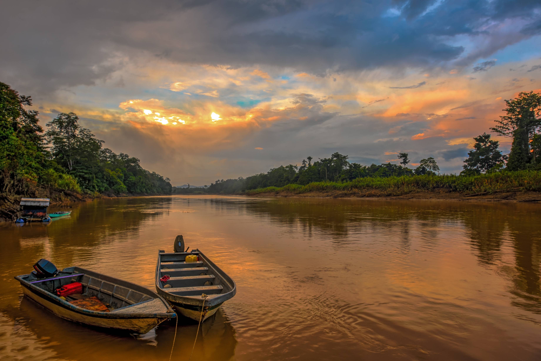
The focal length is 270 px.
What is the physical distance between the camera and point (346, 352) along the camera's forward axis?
4488 millimetres

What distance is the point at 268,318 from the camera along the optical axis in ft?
18.6

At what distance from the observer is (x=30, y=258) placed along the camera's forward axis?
10320 millimetres

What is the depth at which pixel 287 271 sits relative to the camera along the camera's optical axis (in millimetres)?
8805

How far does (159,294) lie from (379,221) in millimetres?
18228

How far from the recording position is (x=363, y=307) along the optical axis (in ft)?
20.1

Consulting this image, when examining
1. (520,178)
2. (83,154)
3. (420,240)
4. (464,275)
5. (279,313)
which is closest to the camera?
(279,313)

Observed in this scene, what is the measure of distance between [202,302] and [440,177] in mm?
53316

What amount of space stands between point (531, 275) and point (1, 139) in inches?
1415

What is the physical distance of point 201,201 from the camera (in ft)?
214

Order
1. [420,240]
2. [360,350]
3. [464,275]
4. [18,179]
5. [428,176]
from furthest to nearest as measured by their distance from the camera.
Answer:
[428,176] → [18,179] → [420,240] → [464,275] → [360,350]

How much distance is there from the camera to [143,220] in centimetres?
2283

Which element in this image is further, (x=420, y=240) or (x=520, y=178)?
(x=520, y=178)

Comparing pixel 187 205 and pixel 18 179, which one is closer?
pixel 18 179

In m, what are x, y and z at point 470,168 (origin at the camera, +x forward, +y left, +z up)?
(56.25, -41.26, 2.47)

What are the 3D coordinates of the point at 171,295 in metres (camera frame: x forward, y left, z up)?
(4.86, 1.76, -2.05)

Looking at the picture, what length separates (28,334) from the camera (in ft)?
16.8

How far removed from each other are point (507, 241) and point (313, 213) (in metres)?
17.2

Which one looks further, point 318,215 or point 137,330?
point 318,215

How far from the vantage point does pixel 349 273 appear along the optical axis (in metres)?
8.45

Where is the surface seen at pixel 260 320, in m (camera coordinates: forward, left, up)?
(5.61, 0.20, -2.88)

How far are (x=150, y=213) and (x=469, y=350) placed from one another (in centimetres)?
2994

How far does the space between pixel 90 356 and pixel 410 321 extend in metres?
5.85
